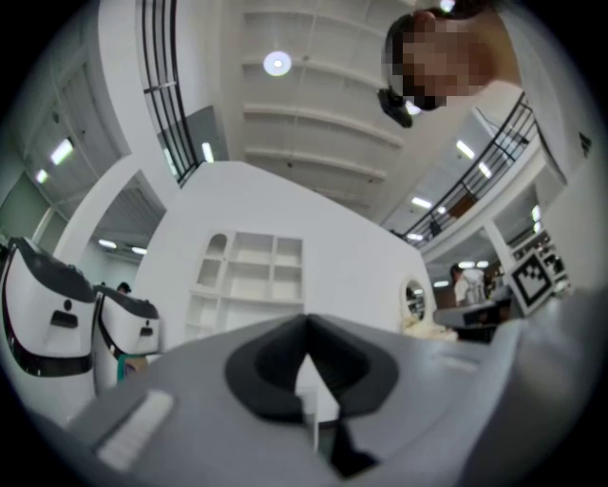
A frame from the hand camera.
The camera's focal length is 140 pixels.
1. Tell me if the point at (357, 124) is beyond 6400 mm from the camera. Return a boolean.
False
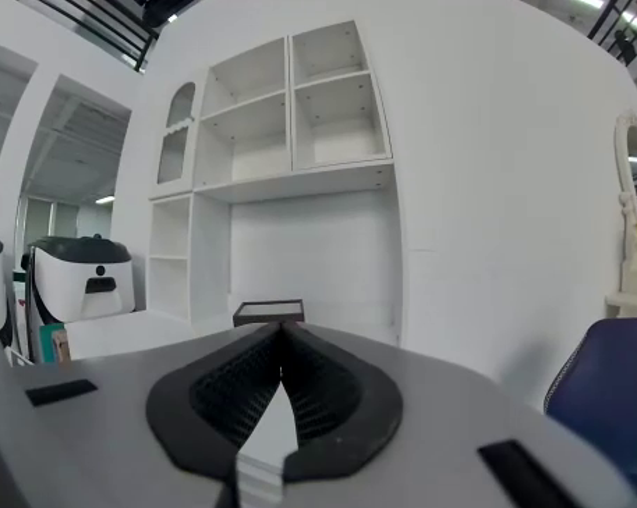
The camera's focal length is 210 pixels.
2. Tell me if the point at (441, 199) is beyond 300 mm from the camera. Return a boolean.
True
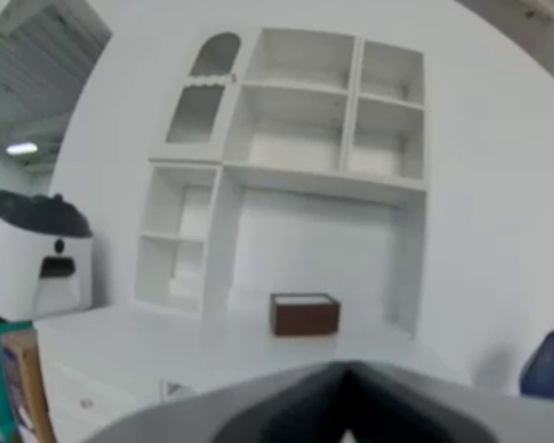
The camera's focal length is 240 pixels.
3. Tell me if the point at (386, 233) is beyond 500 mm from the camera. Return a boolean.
True
